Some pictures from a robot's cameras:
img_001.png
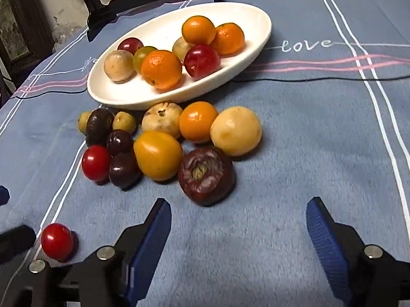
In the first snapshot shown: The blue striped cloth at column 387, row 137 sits 7 inches from the camera.
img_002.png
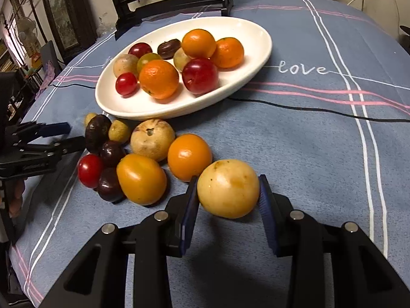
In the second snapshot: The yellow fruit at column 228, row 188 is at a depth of 4 inches.
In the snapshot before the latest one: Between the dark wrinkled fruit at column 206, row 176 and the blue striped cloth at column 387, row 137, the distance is 6 inches.
